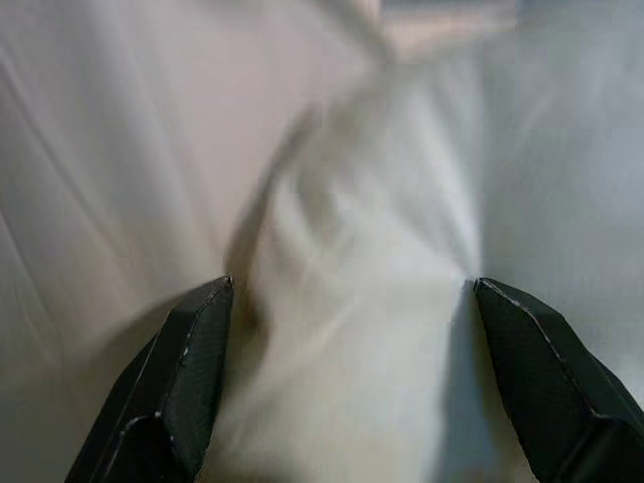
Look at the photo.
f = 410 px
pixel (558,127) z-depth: 10.9 centimetres
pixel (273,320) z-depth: 9.3 centimetres
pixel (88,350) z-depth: 10.8 centimetres
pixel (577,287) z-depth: 10.2 centimetres
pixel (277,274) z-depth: 9.7 centimetres
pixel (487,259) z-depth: 11.0 centimetres
